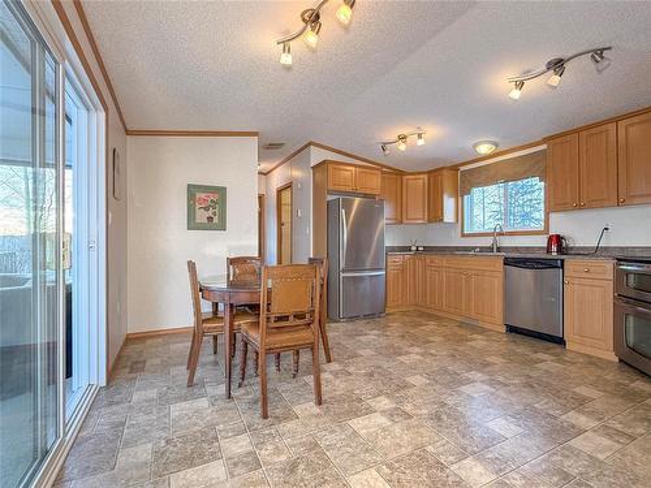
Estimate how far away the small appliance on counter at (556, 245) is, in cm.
361.3
